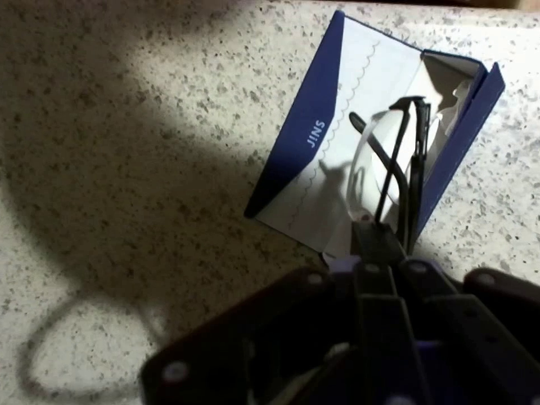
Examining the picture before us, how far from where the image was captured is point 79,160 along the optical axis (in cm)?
37.2

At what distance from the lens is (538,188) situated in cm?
27.1

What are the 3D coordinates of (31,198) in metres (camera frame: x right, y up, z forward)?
(-0.218, 0.003, 0.395)

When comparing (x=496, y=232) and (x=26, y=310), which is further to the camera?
(x=26, y=310)

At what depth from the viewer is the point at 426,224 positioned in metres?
0.296

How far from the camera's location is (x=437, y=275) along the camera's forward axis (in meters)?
0.121

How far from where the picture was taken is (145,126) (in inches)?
13.67

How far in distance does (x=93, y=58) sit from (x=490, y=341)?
0.358m

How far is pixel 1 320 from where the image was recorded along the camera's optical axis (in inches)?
17.11

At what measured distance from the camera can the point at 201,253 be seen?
35.4 centimetres

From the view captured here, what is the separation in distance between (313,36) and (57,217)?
27.8 cm

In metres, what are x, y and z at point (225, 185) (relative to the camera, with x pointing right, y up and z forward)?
(-0.036, 0.014, 0.337)

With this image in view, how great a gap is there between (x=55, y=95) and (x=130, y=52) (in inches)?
3.27

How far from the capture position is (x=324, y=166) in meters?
0.309

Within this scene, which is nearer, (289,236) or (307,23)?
(307,23)

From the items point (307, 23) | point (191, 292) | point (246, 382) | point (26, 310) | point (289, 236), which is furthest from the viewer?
point (26, 310)

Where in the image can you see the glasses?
(417, 162)

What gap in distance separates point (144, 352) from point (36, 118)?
231 millimetres
